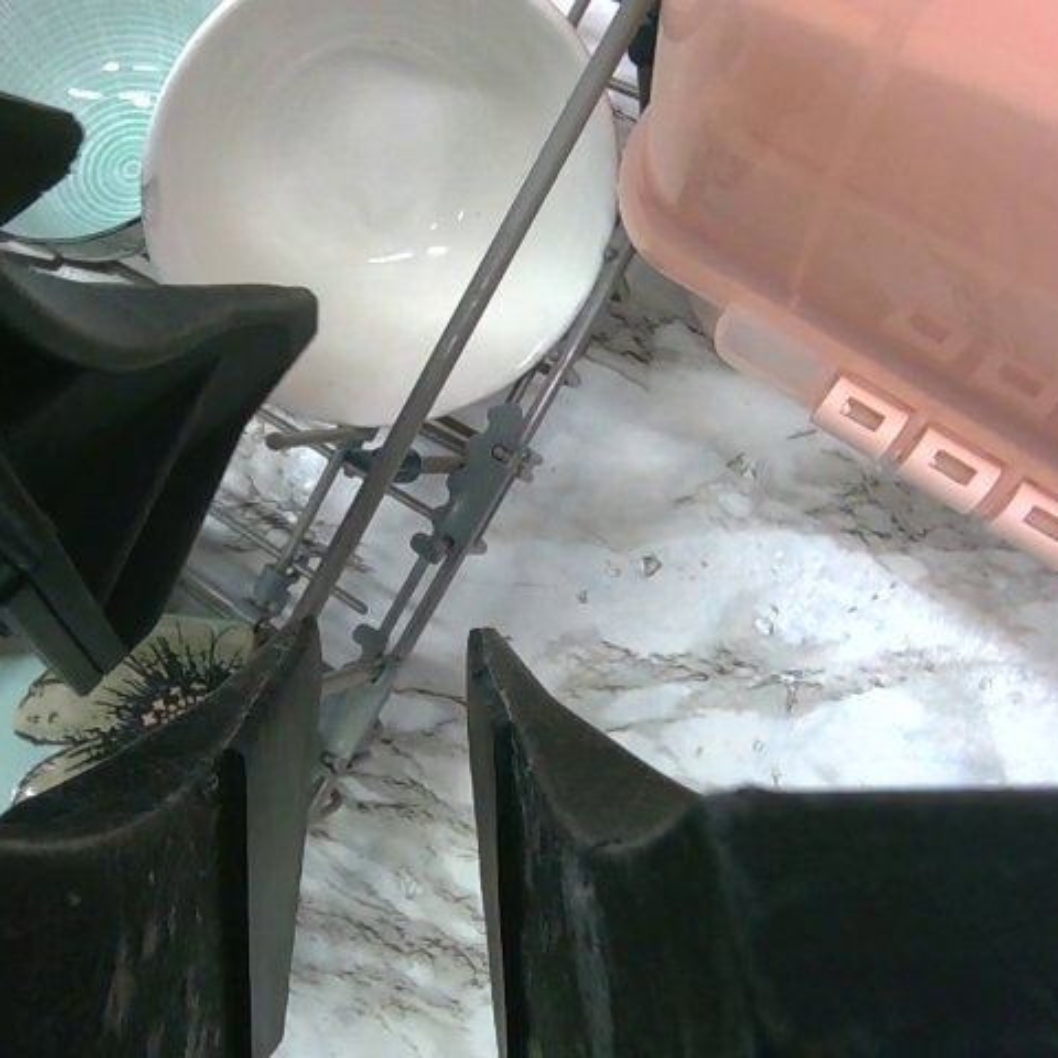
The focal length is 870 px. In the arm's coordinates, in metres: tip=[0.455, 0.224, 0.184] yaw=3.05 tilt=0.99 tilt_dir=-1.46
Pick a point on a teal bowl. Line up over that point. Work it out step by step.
Teal bowl: at (95, 60)
Spot straight below the gripper: (550, 630)
Offset right in the picture ~ -0.148 m
Offset up in the picture ~ 0.209 m
Picture right, in the arm's axes = (cos(yaw), sin(yaw)) = (cos(3.05), sin(3.05)) = (-0.996, 0.091)
Picture up, in the arm's axes = (-sin(yaw), cos(yaw)) = (-0.091, -0.996)
Move = offset right * picture right + offset up * picture up = -0.148 * (-0.996, 0.091) + 0.209 * (-0.091, -0.996) = (0.128, -0.222) m
New position = tip + move = (0.455, 0.224) + (0.128, -0.222) = (0.583, 0.002) m
Distance to move = sqrt(0.128**2 + (-0.222)**2) = 0.256 m
Lined up before the move (within 0.02 m)? 0.256 >= 0.02, so no
